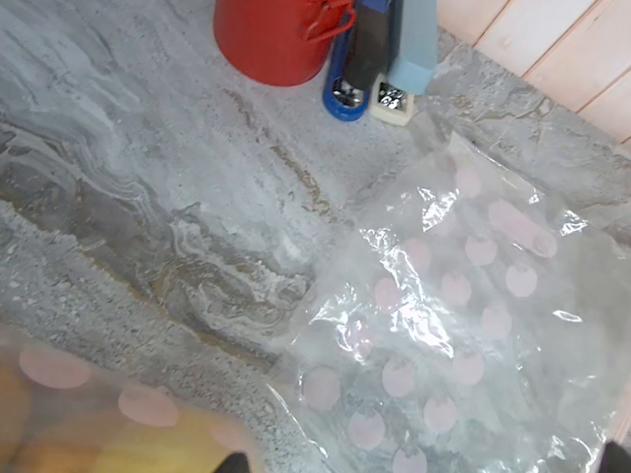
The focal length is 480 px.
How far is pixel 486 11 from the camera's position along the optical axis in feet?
1.393

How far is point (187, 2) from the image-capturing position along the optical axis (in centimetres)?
38.8

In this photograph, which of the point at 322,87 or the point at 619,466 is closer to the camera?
the point at 619,466

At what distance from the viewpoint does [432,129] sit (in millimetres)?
410

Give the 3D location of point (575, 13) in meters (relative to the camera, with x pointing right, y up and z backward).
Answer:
(0.239, 0.194, -0.390)

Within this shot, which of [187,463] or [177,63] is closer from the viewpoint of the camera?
[187,463]

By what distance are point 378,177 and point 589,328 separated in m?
0.226

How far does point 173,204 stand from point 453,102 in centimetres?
25.2

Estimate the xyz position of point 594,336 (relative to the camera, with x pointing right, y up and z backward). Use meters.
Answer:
(0.247, -0.084, -0.389)

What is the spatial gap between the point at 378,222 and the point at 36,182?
216 millimetres

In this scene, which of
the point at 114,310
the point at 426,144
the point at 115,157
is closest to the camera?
the point at 114,310

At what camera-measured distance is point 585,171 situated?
1.454 feet

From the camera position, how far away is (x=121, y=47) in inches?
14.43

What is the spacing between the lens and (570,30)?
1.328 feet

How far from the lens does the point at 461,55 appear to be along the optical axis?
44.5cm

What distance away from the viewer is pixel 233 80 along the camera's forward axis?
1.245ft

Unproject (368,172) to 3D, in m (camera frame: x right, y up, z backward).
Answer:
(0.044, 0.049, -0.383)

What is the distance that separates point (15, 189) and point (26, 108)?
5.1 cm

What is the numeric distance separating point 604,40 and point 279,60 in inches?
11.98

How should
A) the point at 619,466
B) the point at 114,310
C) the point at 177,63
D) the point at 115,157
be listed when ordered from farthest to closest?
the point at 177,63, the point at 115,157, the point at 114,310, the point at 619,466

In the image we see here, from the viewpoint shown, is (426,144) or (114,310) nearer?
(114,310)

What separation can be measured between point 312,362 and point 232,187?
12.5 centimetres

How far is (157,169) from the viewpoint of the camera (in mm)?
347
